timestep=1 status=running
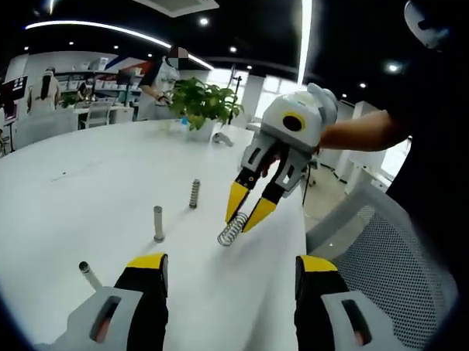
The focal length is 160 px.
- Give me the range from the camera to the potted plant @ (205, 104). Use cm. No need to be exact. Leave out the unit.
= 73
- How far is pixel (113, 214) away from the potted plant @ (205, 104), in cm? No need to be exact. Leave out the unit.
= 65
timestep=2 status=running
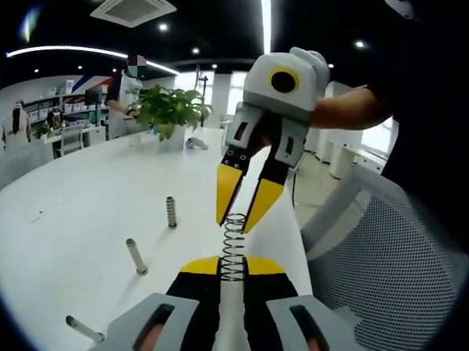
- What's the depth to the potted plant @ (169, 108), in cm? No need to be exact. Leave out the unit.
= 66
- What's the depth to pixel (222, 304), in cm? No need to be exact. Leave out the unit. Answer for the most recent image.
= 14
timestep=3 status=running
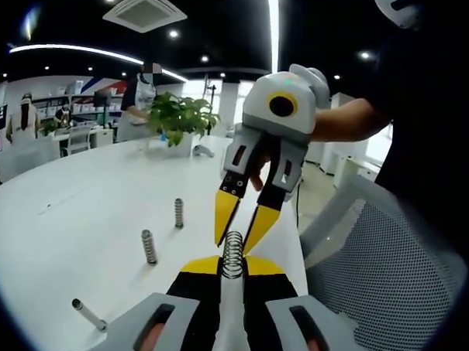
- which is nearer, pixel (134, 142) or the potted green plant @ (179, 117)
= potted green plant @ (179, 117)
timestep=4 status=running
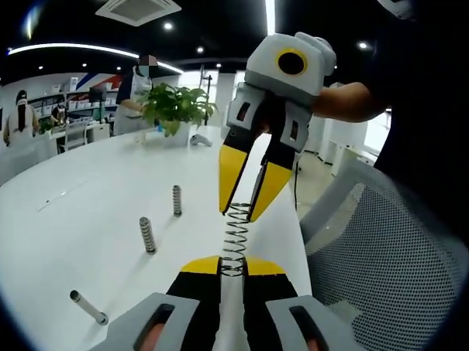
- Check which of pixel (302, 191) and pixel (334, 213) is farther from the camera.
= pixel (302, 191)
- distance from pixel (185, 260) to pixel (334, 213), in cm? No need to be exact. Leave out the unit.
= 26
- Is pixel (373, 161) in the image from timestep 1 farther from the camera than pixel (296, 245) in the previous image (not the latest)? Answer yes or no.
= Yes
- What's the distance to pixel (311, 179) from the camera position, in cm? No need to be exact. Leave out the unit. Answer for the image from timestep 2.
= 296
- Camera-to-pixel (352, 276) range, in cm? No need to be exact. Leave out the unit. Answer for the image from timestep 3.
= 15
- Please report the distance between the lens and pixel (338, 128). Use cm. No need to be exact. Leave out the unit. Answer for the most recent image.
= 379
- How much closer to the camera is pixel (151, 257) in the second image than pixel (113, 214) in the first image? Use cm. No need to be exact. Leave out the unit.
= 3
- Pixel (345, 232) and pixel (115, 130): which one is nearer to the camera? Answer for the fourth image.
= pixel (345, 232)
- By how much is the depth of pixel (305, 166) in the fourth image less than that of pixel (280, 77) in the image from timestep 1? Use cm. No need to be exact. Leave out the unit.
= 57
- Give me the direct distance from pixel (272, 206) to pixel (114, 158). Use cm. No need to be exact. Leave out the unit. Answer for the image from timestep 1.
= 49
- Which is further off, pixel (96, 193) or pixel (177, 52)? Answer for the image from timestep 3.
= pixel (177, 52)
